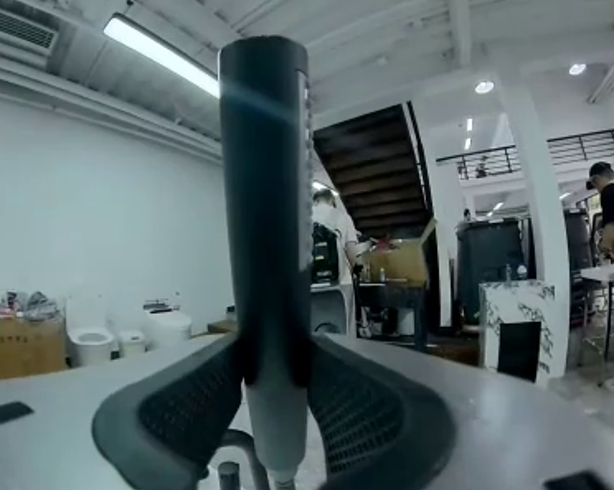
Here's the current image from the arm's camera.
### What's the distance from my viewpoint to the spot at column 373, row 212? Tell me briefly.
I'd estimate 14.9ft.

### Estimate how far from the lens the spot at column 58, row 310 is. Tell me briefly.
About 5.0ft.

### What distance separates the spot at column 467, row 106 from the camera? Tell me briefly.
That's 10.7ft.

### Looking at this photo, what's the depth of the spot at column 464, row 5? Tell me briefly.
Roughly 4.4ft from the viewpoint.

